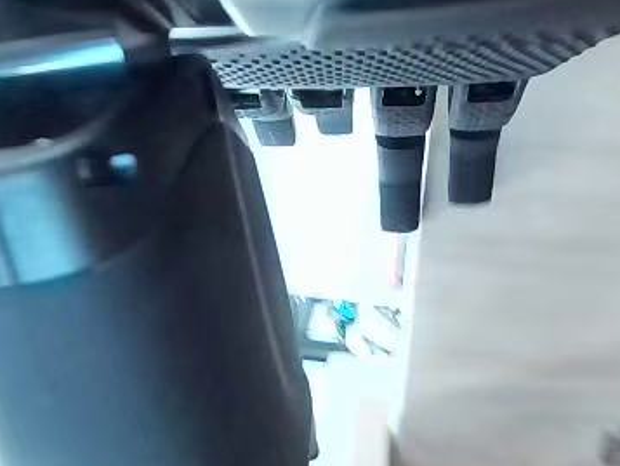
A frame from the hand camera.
<question>Please tell me the depth of the spot at (273,452) as seen from the camera. Answer in a sentence.</question>
<answer>I'd say 7.2 centimetres.</answer>
<question>I'd like the distance from the camera to the spot at (171,197). Tell me briefly.</question>
<answer>5.3 centimetres or so.</answer>
<question>The spot at (310,416): more than 12 centimetres from the lens or not? (yes/no)</question>
<answer>no</answer>
<question>So how far is the spot at (171,197) from the spot at (310,416)? Tell me briefly.</question>
<answer>Somewhere around 5.2 centimetres.</answer>
